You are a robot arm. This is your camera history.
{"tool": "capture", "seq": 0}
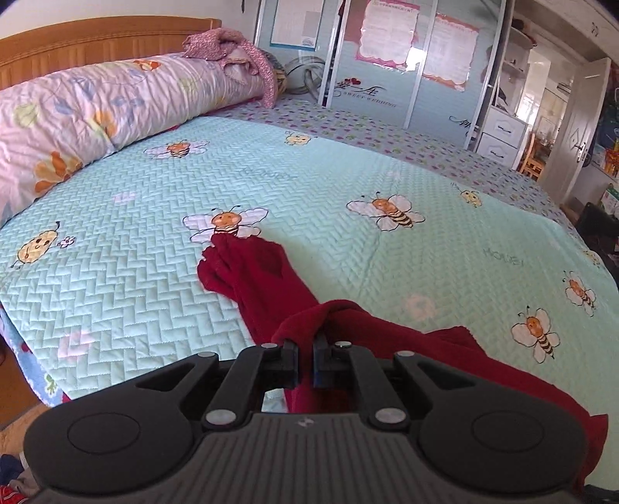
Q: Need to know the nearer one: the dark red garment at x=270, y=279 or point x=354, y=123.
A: From the camera's viewpoint, the closer of the dark red garment at x=270, y=279 and point x=354, y=123 is the dark red garment at x=270, y=279.
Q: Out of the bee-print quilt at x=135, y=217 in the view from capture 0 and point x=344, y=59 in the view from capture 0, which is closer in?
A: Depth-wise, of the bee-print quilt at x=135, y=217 in the view from capture 0 and point x=344, y=59 in the view from capture 0, the nearer is the bee-print quilt at x=135, y=217 in the view from capture 0.
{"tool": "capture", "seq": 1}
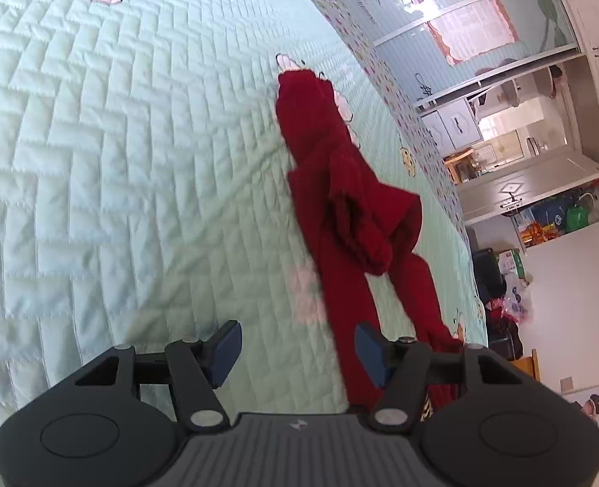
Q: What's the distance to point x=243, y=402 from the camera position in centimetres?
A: The depth of point x=243, y=402 is 14.8 centimetres.
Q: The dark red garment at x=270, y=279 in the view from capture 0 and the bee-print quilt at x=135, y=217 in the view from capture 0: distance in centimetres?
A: Between the dark red garment at x=270, y=279 in the view from capture 0 and the bee-print quilt at x=135, y=217 in the view from capture 0, the distance is 29.3 centimetres.
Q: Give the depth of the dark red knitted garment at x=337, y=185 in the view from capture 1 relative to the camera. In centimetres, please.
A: The camera is separated from the dark red knitted garment at x=337, y=185 in the view from capture 1 by 24.1 centimetres.
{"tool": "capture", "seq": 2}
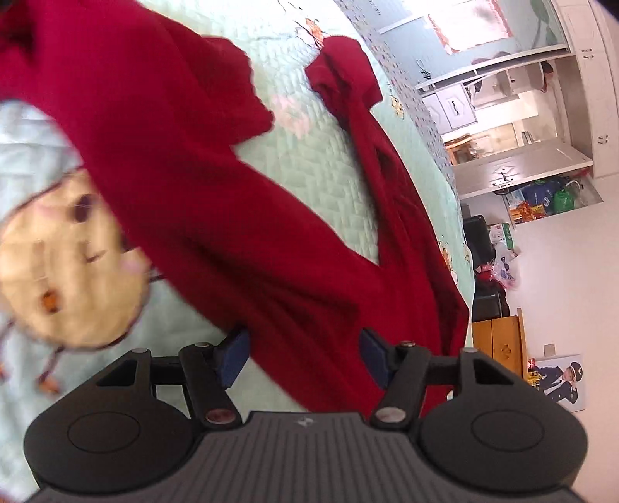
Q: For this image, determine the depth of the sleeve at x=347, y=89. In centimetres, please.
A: From the viewpoint of this photo, the sleeve at x=347, y=89 is 28.3 centimetres away.
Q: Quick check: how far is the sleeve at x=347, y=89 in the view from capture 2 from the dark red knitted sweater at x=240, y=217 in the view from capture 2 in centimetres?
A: The direct distance between the sleeve at x=347, y=89 in the view from capture 2 and the dark red knitted sweater at x=240, y=217 in the view from capture 2 works out to 24.4 centimetres.
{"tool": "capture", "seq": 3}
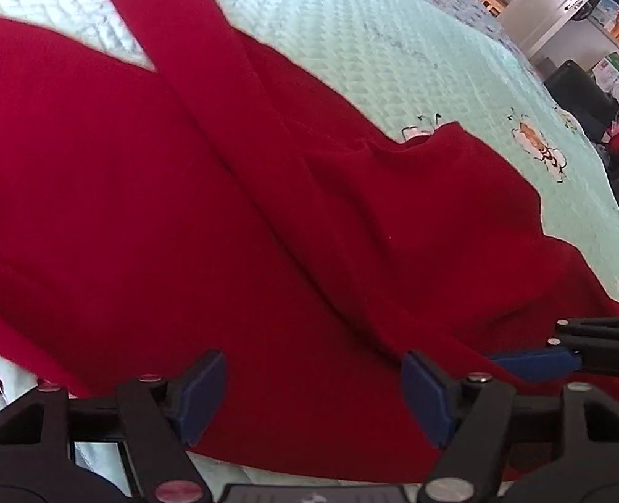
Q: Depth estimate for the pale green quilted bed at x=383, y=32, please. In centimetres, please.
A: The distance between the lens and the pale green quilted bed at x=383, y=32 is 52.2 centimetres.
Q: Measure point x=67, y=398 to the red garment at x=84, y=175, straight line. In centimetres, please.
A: Measured in 3D, the distance from point x=67, y=398 to the red garment at x=84, y=175 is 10.9 centimetres.
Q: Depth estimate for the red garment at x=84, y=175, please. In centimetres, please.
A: The camera is separated from the red garment at x=84, y=175 by 17.0 centimetres.
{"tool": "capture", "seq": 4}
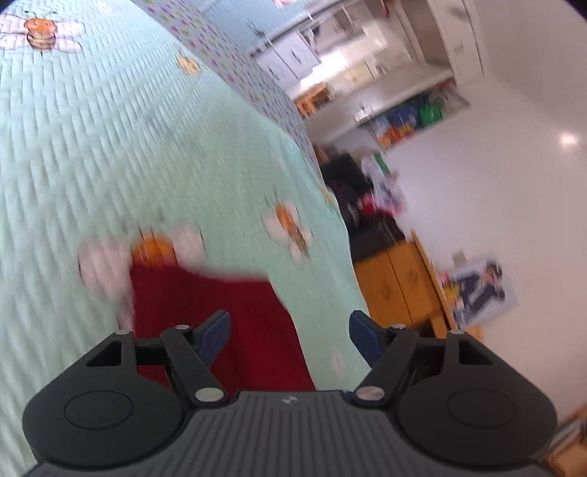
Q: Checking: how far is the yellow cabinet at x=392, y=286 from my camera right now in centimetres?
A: The distance from the camera to the yellow cabinet at x=392, y=286 is 124.2 centimetres.
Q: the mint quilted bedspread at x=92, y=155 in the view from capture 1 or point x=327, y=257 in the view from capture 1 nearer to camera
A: Of the mint quilted bedspread at x=92, y=155 in the view from capture 1 and point x=327, y=257 in the view from capture 1, the shallower in depth is the mint quilted bedspread at x=92, y=155 in the view from capture 1.
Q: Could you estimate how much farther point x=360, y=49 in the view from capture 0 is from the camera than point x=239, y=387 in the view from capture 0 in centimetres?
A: The depth of point x=360, y=49 in the view from capture 0 minus the depth of point x=239, y=387 in the view from capture 0 comes out to 169.4 centimetres.
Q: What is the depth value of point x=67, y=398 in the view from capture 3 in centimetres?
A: Relative to the camera, point x=67, y=398 in the view from capture 3 sits at a depth of 9.1 centimetres.
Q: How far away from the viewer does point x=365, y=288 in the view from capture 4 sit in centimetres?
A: From the lens, point x=365, y=288 in the view from capture 4 is about 132.9 centimetres away.
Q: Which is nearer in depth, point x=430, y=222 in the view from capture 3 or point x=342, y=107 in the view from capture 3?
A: Between point x=430, y=222 in the view from capture 3 and point x=342, y=107 in the view from capture 3, the lens is nearest to point x=430, y=222 in the view from capture 3.
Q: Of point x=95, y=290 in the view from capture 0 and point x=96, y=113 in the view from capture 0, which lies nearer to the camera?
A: Weighing point x=95, y=290 in the view from capture 0 against point x=96, y=113 in the view from capture 0 for camera distance, the nearer is point x=95, y=290 in the view from capture 0.
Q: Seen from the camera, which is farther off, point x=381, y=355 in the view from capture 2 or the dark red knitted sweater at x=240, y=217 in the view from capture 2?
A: Measured from the camera, the farther of point x=381, y=355 in the view from capture 2 and the dark red knitted sweater at x=240, y=217 in the view from capture 2 is the dark red knitted sweater at x=240, y=217 in the view from capture 2.
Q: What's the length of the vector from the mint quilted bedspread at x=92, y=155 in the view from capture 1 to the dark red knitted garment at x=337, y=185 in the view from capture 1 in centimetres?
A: A string stretched from the mint quilted bedspread at x=92, y=155 in the view from capture 1 to the dark red knitted garment at x=337, y=185 in the view from capture 1 would measure 17.5 centimetres.
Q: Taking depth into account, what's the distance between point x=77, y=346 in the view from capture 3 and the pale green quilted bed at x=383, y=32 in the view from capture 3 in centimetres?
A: Straight-line distance, point x=77, y=346 in the view from capture 3 to the pale green quilted bed at x=383, y=32 in the view from capture 3: 52.1 centimetres.
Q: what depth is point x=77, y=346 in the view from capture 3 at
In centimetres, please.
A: The scene depth at point x=77, y=346 in the view from capture 3 is 13.3 centimetres.
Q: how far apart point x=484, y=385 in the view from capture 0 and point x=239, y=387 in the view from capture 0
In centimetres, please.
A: As the crow flies, point x=484, y=385 in the view from capture 0 to point x=239, y=387 in the view from capture 0 is 6.6 centimetres.
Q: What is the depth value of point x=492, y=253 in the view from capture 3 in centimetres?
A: The camera sees point x=492, y=253 in the view from capture 3 at a depth of 28.1 centimetres.
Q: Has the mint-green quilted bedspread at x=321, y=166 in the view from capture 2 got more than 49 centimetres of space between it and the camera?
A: No.
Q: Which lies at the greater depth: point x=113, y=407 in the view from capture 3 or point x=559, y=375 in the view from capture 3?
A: Checking point x=113, y=407 in the view from capture 3 against point x=559, y=375 in the view from capture 3, the farther from the camera turns out to be point x=559, y=375 in the view from capture 3.
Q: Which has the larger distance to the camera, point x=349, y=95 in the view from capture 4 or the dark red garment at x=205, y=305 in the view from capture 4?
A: Of the pair point x=349, y=95 in the view from capture 4 and the dark red garment at x=205, y=305 in the view from capture 4, the one farther out is point x=349, y=95 in the view from capture 4.
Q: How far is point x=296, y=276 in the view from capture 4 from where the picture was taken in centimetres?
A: The range from the camera to point x=296, y=276 in the view from capture 4 is 40.9 centimetres.
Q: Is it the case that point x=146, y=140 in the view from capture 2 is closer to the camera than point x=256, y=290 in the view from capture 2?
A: Yes.
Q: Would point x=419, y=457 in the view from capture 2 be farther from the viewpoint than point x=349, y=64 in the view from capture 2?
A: No.
